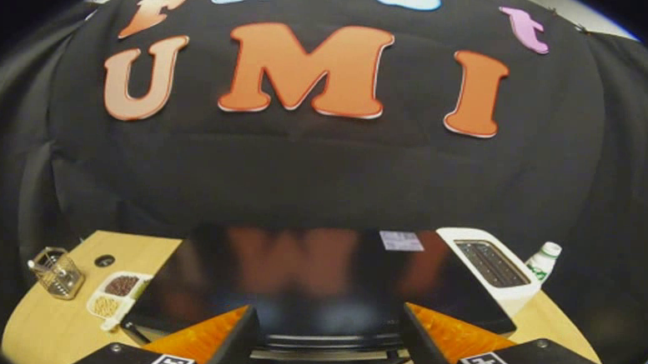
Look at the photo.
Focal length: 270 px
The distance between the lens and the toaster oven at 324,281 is 26 cm.
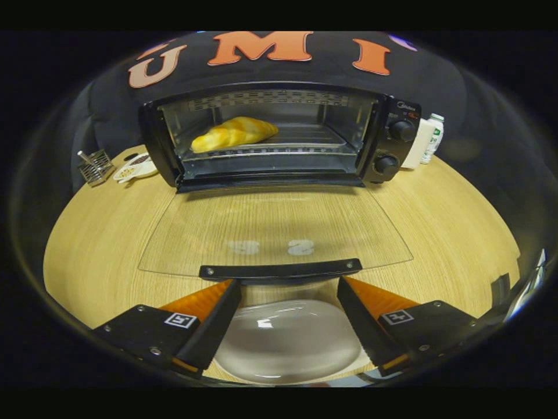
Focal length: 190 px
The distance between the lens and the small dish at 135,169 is 40 cm.
